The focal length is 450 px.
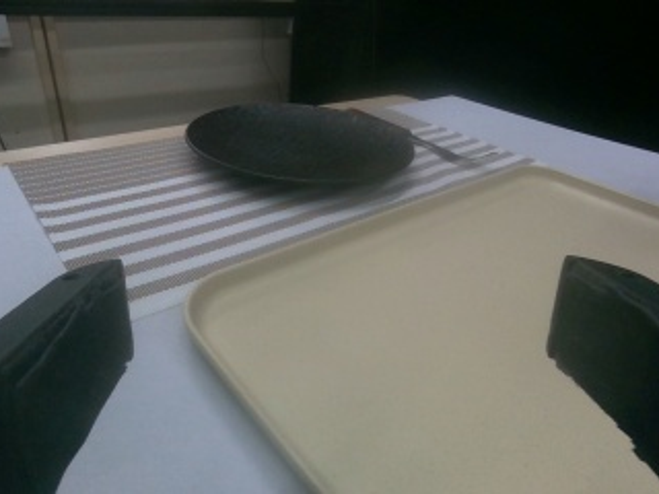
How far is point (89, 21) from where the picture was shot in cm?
124.7

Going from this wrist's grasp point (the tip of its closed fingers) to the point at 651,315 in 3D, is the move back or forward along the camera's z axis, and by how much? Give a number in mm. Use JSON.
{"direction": "back", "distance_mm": 44}

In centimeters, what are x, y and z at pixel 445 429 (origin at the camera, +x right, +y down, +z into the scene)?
(4.6, 7.3, 18.3)

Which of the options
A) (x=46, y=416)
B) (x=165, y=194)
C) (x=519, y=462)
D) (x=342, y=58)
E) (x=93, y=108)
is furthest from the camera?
(x=342, y=58)

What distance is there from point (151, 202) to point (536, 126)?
0.508 metres

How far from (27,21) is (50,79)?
0.154 m

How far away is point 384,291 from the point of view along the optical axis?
0.842 ft

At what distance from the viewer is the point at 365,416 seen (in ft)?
0.600

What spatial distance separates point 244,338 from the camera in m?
0.211

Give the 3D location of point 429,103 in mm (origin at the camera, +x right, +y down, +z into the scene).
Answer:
(142, -205, 652)

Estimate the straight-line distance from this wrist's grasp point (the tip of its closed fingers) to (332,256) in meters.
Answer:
0.167

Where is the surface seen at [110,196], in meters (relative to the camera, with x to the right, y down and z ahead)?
(-0.163, -0.037, 0.318)

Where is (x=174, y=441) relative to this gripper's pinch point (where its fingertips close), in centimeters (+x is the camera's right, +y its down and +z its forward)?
(-6.0, 6.7, 5.1)

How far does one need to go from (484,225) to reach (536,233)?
0.036 metres

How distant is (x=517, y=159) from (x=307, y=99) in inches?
49.46

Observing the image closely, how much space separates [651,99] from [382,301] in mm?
856

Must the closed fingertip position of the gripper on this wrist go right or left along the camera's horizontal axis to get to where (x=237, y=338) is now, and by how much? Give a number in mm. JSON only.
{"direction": "left", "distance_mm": 45}

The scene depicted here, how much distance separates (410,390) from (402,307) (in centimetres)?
5.6

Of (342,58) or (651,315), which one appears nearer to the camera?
(651,315)

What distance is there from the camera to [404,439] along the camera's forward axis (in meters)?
0.176

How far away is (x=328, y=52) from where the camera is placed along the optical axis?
154.0 centimetres

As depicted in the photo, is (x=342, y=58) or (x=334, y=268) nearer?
(x=334, y=268)

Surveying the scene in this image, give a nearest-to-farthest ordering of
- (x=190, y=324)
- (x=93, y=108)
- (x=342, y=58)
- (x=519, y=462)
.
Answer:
1. (x=519, y=462)
2. (x=190, y=324)
3. (x=93, y=108)
4. (x=342, y=58)

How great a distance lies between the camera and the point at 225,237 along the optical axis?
28.9 cm

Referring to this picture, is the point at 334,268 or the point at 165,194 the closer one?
the point at 334,268

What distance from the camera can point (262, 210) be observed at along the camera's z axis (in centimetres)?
32.6

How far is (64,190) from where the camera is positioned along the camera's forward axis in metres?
0.318
